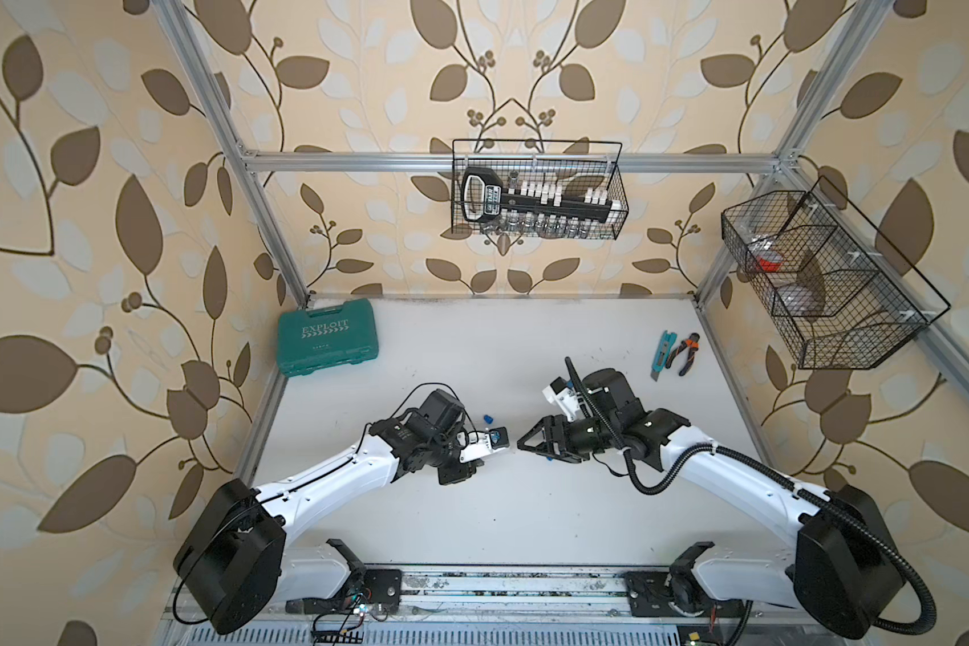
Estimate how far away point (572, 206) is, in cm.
83.8
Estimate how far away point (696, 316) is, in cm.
118.3
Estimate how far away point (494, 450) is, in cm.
72.6
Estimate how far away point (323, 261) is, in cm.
117.1
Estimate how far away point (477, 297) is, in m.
1.264
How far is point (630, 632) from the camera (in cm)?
71.9
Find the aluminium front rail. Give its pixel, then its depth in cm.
(439, 593), 76.6 cm
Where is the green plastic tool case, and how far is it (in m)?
(315, 337), 1.074 m
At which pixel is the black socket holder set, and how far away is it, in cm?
(483, 193), 85.1 cm
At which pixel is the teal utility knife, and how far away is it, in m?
(661, 352), 1.093 m
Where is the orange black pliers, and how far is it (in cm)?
(691, 345), 109.9 cm
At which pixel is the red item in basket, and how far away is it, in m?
(767, 260), 0.821 m
